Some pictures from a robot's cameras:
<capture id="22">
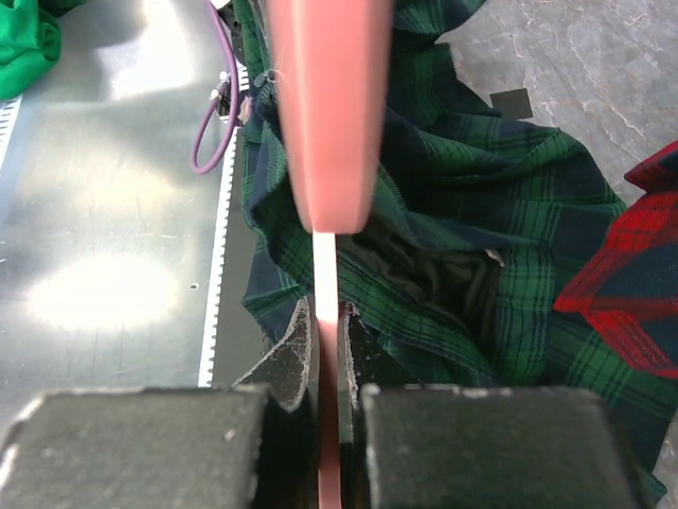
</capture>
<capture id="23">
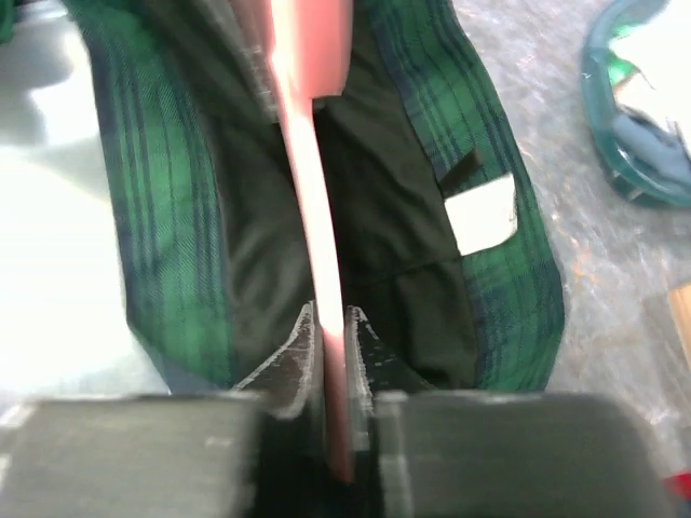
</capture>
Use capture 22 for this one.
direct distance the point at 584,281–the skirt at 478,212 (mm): 148
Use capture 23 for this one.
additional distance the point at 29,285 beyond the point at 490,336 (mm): 303
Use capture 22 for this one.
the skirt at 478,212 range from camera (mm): 368
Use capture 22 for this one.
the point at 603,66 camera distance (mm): 427
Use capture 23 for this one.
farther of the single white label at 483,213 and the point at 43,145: point at 43,145
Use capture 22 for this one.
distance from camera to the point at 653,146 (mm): 389
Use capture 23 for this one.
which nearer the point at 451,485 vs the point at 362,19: point at 451,485
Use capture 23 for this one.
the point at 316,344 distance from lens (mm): 108
